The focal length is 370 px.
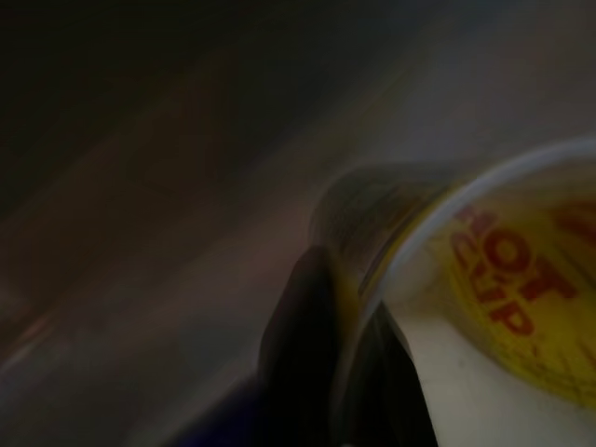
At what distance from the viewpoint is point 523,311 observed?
112 millimetres

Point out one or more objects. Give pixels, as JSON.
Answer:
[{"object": "cup", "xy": [503, 308]}]
